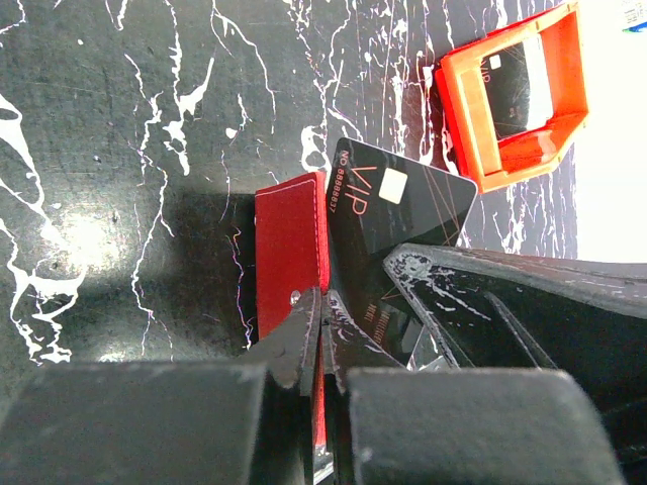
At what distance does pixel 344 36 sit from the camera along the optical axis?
10.76 inches

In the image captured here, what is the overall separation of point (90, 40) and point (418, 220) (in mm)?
159

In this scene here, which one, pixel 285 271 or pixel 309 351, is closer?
pixel 309 351

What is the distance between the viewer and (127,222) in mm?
180

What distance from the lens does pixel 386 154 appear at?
0.451 feet

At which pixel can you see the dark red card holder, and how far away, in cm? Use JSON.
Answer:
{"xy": [288, 253], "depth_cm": 16.7}

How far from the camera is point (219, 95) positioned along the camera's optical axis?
0.210 meters

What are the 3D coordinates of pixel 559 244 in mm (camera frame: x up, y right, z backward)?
(3, 356, -593)

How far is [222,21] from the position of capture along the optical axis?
0.691 ft

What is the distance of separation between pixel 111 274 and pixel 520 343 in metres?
0.166

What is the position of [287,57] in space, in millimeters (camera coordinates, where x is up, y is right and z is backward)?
(116, -23, -240)

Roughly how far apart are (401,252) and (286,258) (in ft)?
0.177

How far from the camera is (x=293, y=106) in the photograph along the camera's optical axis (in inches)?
9.62

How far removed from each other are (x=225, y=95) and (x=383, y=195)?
0.399ft

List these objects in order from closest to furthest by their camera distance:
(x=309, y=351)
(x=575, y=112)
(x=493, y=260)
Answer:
(x=309, y=351) → (x=493, y=260) → (x=575, y=112)

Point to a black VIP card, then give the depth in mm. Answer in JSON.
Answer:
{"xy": [404, 207], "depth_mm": 138}

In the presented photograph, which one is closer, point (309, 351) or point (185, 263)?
point (309, 351)

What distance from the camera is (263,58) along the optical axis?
0.229 m

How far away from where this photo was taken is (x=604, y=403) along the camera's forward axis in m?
0.108
